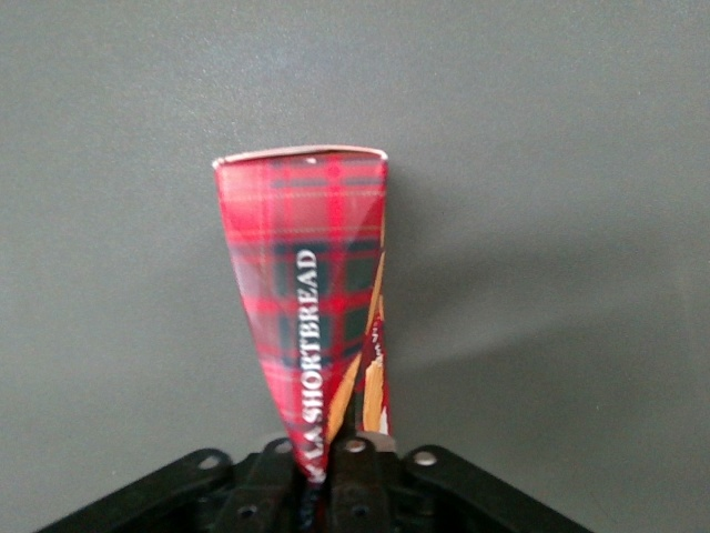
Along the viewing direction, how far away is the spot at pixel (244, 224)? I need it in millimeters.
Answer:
~102 millimeters
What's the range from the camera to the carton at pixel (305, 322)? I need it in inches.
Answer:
~4 inches
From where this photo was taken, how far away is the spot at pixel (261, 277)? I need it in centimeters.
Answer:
~10 centimeters
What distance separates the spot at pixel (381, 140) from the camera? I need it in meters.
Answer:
~0.20 meters
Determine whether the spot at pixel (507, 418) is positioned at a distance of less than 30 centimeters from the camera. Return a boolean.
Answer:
true
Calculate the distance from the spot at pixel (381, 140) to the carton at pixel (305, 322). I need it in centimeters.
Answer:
~12 centimeters
